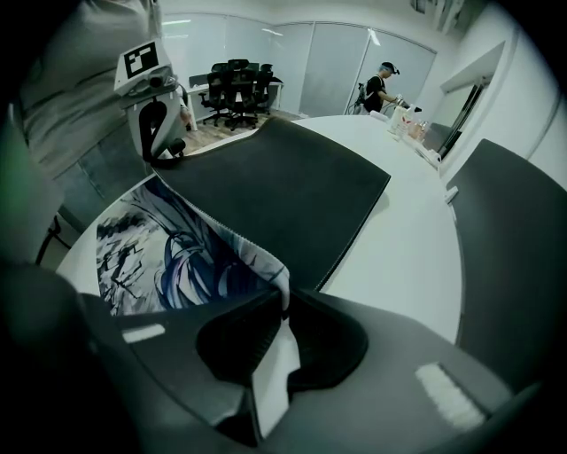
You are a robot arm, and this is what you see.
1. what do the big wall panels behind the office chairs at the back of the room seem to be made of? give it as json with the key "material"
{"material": "glass"}
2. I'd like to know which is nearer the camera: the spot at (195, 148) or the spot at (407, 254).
spot at (407, 254)
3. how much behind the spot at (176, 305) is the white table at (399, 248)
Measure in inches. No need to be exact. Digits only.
2
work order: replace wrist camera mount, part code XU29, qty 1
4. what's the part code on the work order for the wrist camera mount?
XU29
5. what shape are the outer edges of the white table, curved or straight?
curved
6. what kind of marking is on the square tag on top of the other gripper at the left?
a black and white square marker pattern
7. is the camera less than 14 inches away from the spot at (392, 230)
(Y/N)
Y
